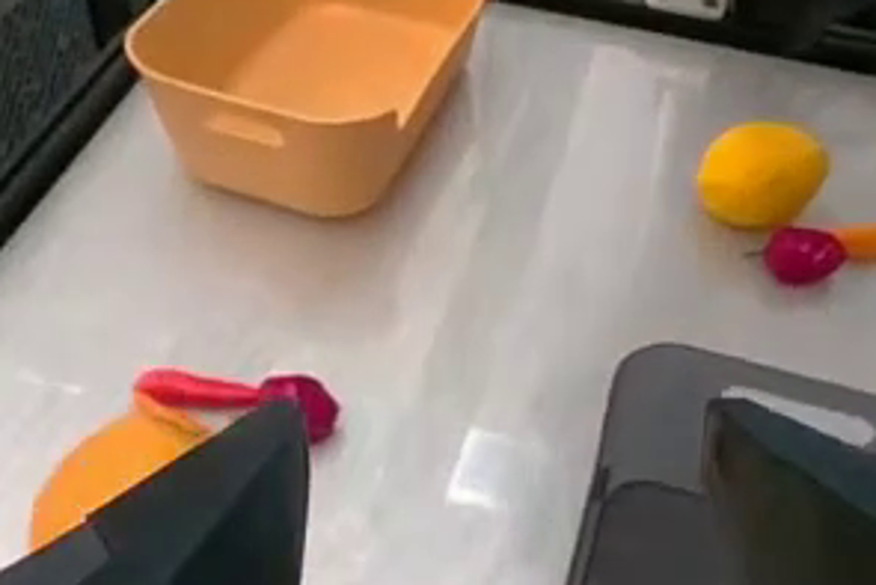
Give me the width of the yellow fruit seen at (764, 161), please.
About 0.063 meters

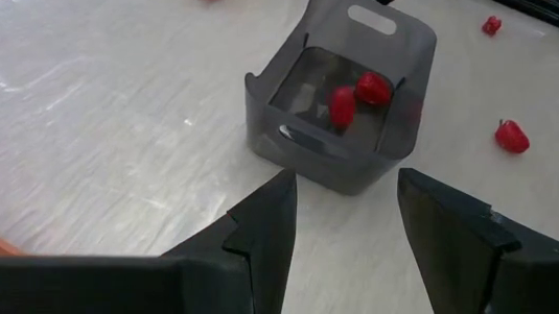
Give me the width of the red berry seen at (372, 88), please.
About 0.040 meters

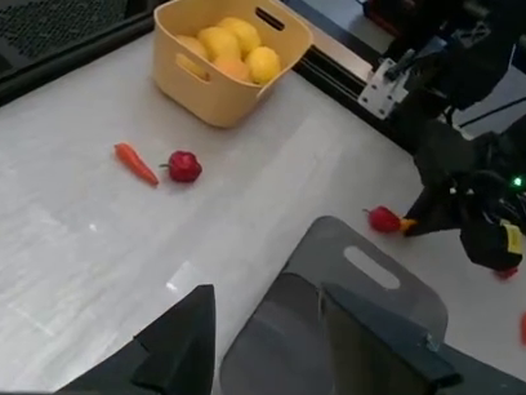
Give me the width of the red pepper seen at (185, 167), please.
About 0.034 meters

